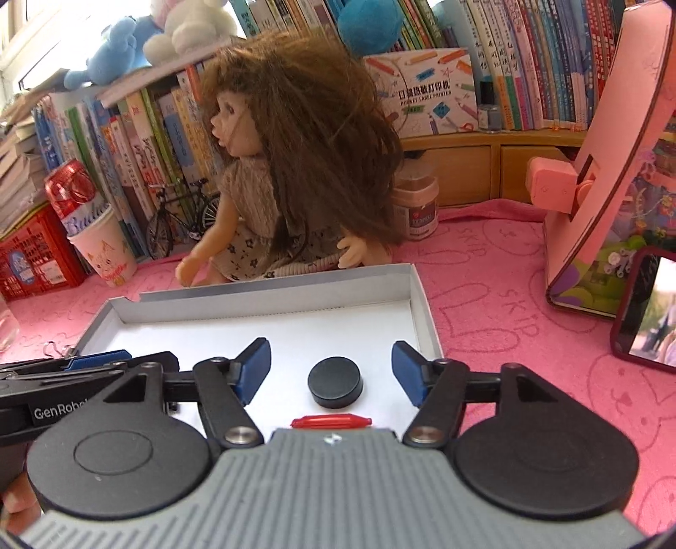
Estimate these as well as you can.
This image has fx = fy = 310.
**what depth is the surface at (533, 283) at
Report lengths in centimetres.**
22.8

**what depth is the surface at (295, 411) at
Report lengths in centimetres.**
18.0

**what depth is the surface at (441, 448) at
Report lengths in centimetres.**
5.3

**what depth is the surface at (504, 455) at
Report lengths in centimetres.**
4.5

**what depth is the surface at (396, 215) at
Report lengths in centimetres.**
27.9

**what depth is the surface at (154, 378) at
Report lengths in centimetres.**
7.3

